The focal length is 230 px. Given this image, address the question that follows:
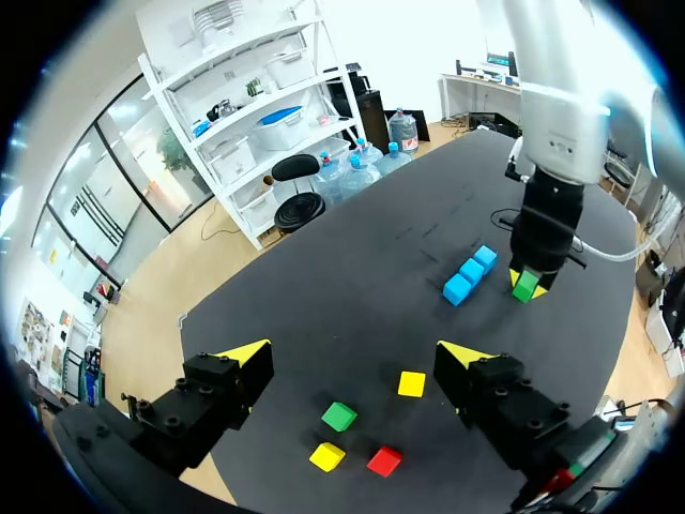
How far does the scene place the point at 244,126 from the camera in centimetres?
135.8

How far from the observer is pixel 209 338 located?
37.8 centimetres

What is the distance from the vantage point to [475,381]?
2.56 inches

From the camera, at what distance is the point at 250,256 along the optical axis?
1650 millimetres

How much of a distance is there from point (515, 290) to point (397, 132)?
198.8 centimetres

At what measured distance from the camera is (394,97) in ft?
6.209

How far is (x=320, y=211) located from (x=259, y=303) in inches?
34.17

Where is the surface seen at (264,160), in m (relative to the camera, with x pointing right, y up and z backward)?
(-0.596, 0.687, -1.333)

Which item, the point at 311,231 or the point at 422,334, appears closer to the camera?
the point at 422,334

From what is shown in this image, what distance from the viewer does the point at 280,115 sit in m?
1.222

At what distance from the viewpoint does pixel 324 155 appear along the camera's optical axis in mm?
1351

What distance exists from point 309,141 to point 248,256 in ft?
3.237

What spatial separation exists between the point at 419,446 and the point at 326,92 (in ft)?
7.030

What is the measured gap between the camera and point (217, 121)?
100.5 cm

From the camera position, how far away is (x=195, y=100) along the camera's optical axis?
39.88 inches

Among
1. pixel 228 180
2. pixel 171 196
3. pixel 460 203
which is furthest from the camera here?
pixel 171 196

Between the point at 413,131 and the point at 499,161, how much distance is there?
5.195 feet

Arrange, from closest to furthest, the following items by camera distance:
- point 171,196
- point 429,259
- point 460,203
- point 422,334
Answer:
point 422,334 < point 429,259 < point 460,203 < point 171,196

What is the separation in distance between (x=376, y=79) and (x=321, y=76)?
93.8cm

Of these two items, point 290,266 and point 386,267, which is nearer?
point 386,267

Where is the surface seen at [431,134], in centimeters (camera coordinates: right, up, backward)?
(88.1, 141.9, -211.6)

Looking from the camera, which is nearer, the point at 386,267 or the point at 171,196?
the point at 386,267

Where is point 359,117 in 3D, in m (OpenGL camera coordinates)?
(0.046, 1.073, -1.429)
